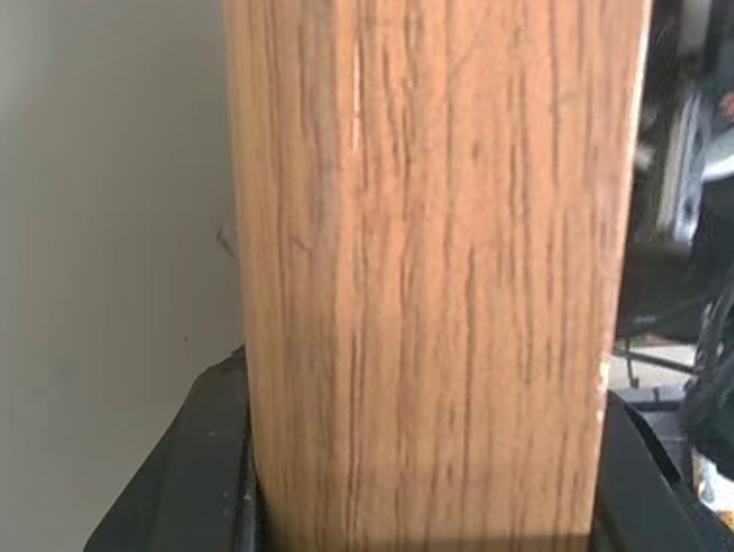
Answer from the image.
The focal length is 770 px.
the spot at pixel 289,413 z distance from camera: 6.1 centimetres.
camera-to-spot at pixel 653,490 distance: 6.8 centimetres.
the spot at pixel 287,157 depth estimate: 5.7 centimetres.
